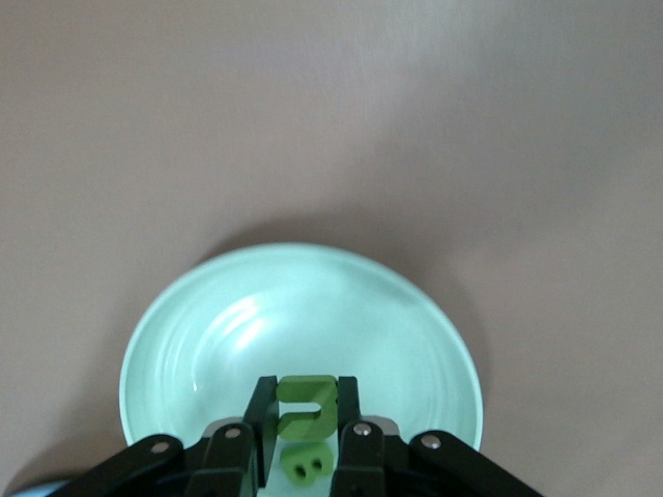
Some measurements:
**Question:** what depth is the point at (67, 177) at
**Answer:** It's about 0.22m away.

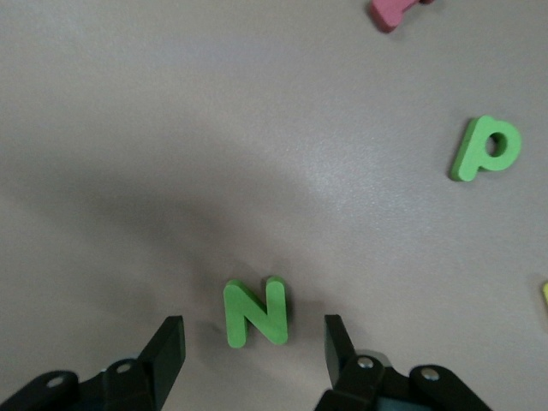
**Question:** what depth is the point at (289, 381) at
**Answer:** It's about 0.17m away.

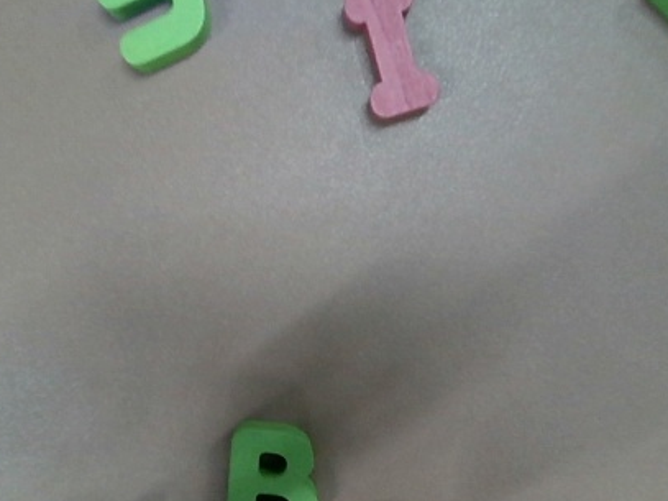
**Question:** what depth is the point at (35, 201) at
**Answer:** It's about 0.17m away.

